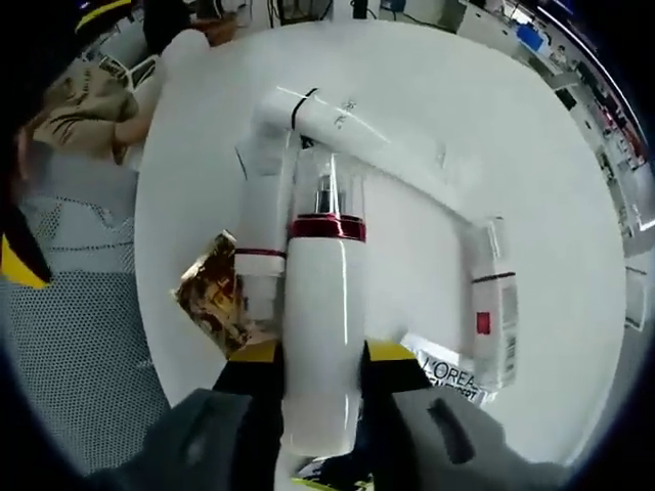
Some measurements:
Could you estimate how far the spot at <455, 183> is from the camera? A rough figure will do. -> 15 centimetres
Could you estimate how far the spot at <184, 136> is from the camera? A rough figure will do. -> 16 centimetres
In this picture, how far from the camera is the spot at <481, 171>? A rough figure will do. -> 15 centimetres
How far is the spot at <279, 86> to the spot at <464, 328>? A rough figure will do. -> 27 centimetres
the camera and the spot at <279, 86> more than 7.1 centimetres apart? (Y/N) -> Y
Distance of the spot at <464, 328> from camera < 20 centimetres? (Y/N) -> Y
